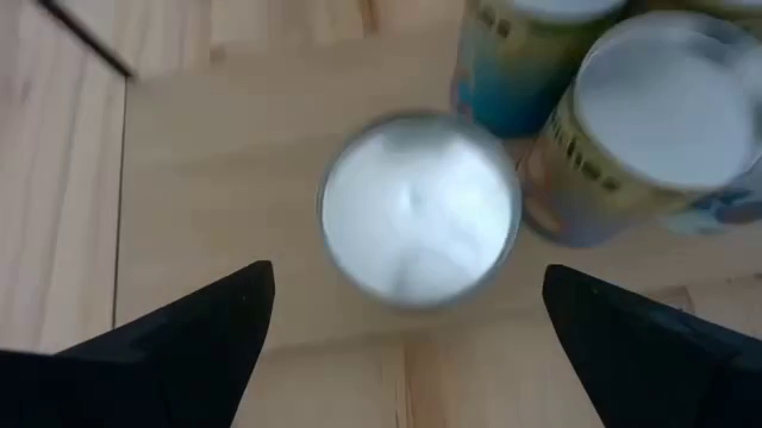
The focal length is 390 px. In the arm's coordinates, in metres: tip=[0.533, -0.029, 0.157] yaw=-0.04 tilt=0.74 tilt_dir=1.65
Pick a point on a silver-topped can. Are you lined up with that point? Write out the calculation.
Silver-topped can: at (416, 208)
Going straight down, the gripper lands at: (420, 295)
Gap right in the picture: about -0.001 m
Gap up in the picture: about 0.029 m
Picture right, in the arm's axes = (cos(yaw), sin(yaw)) = (cos(-0.04), sin(-0.04)) = (0.999, -0.040)
Picture up, in the arm's axes = (-sin(yaw), cos(yaw)) = (0.040, 0.999)
Move = gap right * picture right + gap up * picture up = -0.001 * (0.999, -0.040) + 0.029 * (0.040, 0.999) = (0.000, 0.029) m
Target = tip + move = (0.533, -0.029) + (0.000, 0.029) = (0.533, 0.000) m
Length of the move = sqrt(0.000^2 + 0.029^2) = 0.029 m
Lined up (within 0.02 m)? 0.029 >= 0.02, so no
